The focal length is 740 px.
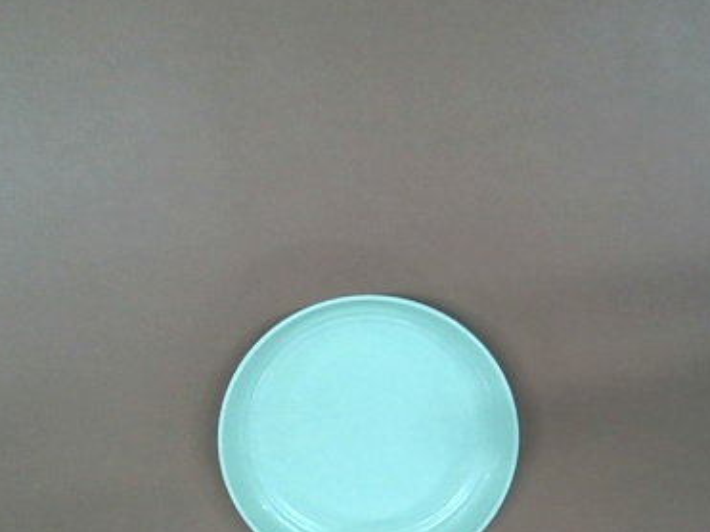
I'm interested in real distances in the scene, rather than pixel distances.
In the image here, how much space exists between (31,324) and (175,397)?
0.348ft

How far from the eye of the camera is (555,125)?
1.575 ft

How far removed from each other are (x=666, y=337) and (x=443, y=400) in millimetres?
158

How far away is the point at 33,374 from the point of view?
1.656 ft

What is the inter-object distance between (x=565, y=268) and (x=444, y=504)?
0.182 metres

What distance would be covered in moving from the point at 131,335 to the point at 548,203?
0.951 feet

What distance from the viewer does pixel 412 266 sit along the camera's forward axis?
0.491 m

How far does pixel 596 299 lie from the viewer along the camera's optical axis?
0.491 m

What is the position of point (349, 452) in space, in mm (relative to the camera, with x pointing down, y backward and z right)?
(129, -501, -4)

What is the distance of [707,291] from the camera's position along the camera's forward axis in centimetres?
48.8

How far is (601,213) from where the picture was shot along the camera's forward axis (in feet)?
1.591

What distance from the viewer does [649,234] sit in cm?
48.5

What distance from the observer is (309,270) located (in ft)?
1.618

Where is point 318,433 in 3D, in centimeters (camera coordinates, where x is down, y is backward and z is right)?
(11.5, -49.9, -2.5)

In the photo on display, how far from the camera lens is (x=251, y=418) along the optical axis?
19.38 inches

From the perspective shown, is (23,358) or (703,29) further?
(23,358)

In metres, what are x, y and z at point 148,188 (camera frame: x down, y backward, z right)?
(-0.049, -0.490, -0.132)

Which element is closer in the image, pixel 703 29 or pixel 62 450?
pixel 703 29

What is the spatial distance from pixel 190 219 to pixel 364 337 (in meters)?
0.137

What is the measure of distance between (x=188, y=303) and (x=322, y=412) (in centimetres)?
11.5
